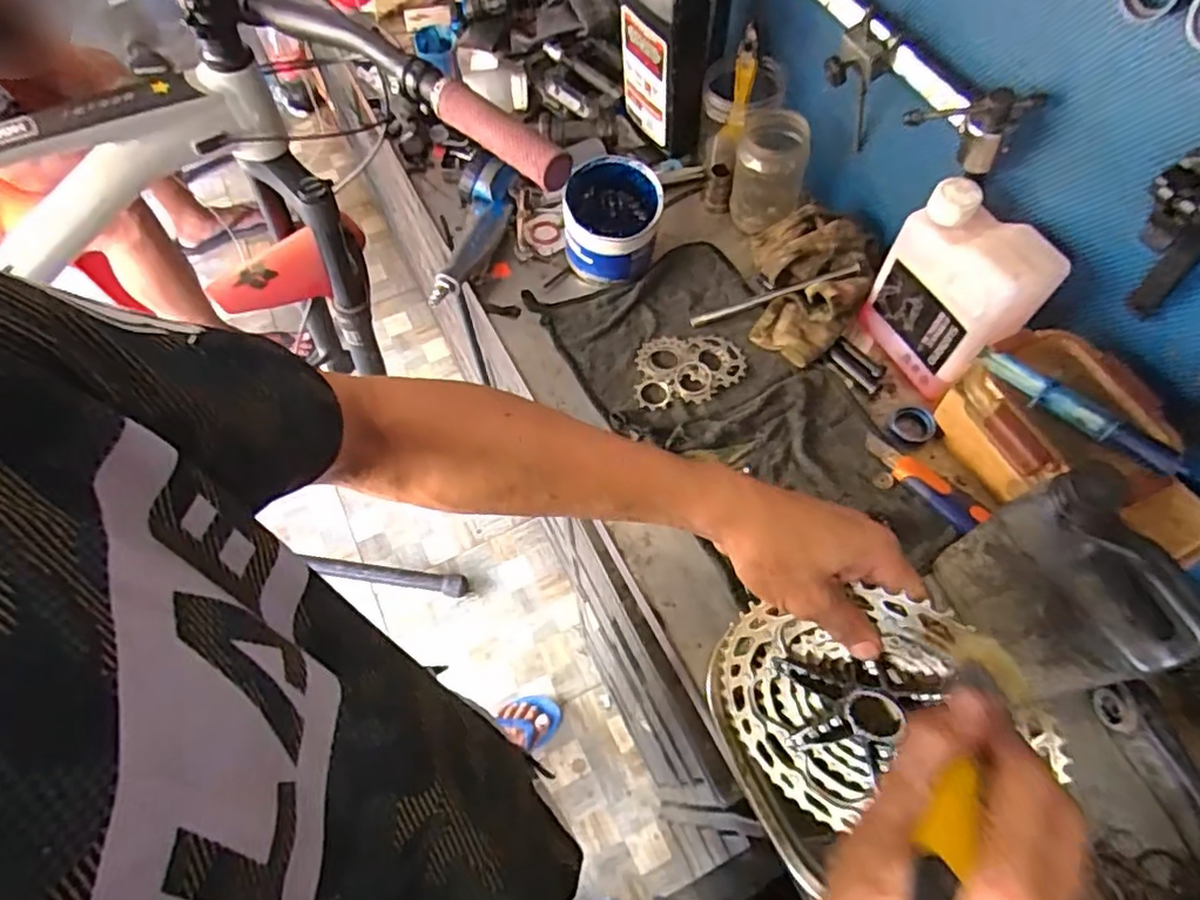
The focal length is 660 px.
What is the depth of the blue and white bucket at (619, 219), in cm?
72.4
